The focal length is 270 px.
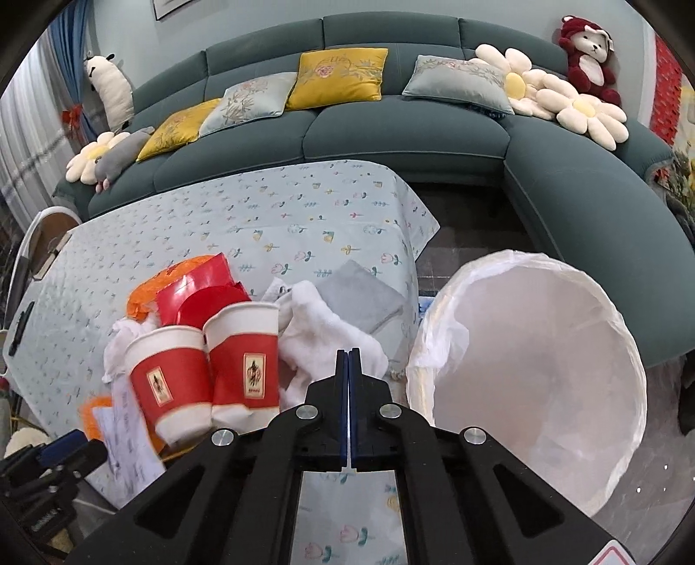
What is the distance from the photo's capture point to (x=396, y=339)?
0.22 metres

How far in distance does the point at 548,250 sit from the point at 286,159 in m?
0.82

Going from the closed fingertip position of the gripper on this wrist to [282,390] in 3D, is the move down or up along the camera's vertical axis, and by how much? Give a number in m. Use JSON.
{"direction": "down", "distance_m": 0.034}

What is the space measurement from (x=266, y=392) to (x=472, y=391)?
30.8 centimetres

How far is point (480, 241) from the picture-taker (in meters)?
0.90

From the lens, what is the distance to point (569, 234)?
41.5 centimetres

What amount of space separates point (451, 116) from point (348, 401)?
95.2cm

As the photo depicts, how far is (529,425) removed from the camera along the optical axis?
0.28 m

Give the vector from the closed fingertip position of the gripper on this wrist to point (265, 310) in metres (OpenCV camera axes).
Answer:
(-0.056, -0.025, 0.041)

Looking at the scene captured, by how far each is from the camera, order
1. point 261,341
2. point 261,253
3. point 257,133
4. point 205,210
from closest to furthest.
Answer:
point 261,341, point 261,253, point 205,210, point 257,133

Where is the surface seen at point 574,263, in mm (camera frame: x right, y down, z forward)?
(450, -58, 397)

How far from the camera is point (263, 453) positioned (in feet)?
0.20

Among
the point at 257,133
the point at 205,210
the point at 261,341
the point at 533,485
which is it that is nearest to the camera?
the point at 533,485

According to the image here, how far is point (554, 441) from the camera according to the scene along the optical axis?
218mm

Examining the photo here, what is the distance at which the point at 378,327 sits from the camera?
22.8 centimetres

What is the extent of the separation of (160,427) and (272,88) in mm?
1241

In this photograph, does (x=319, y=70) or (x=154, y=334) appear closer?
(x=154, y=334)

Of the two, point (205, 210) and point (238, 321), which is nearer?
point (238, 321)

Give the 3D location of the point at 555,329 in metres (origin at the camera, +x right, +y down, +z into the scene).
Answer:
(0.249, 0.044, 0.252)

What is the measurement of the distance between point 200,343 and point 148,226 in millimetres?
398

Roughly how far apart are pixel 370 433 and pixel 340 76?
1.18 m

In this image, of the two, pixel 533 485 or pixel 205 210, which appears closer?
pixel 533 485

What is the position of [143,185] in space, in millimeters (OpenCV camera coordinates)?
(-916, -473, 865)

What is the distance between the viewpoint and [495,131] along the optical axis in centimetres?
68.3

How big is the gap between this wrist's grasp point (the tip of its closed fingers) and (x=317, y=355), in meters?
0.05

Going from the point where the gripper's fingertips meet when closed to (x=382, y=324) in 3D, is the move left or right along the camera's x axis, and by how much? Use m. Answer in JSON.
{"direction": "right", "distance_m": 0.027}

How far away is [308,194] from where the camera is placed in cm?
38.3
